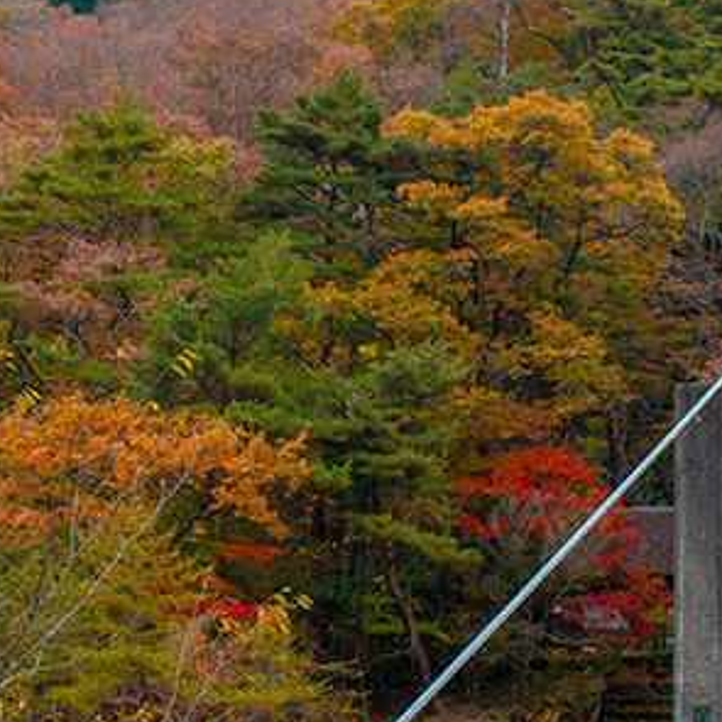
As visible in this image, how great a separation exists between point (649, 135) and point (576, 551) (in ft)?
49.5

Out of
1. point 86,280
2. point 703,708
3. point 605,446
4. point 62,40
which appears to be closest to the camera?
point 703,708

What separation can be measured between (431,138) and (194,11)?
24969mm

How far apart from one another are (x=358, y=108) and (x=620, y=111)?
10.7 meters

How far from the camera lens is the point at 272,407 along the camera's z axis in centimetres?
2458

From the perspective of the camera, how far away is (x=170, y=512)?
23235mm

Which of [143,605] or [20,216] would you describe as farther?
[20,216]

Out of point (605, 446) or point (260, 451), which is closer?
point (260, 451)

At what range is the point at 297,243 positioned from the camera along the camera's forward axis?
30608 mm

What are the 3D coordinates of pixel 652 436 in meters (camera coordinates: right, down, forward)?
(6.89, 1.78, 35.34)

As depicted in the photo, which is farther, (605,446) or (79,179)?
(605,446)

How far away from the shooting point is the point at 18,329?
29.6 m

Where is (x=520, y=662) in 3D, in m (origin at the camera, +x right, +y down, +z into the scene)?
(3.03, 5.74, 28.30)

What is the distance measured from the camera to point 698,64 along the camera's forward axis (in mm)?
40947

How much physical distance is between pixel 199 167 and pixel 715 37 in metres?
16.3

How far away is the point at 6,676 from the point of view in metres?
7.64

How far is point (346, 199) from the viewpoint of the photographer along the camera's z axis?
3163 centimetres

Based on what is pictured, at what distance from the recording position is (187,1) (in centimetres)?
5897

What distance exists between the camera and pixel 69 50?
46770mm

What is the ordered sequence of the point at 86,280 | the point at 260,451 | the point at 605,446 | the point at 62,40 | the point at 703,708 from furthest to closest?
the point at 62,40
the point at 605,446
the point at 86,280
the point at 260,451
the point at 703,708

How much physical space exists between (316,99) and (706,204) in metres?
9.98

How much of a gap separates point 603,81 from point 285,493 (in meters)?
21.6

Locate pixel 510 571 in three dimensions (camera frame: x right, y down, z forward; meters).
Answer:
(2.74, 3.86, 27.39)
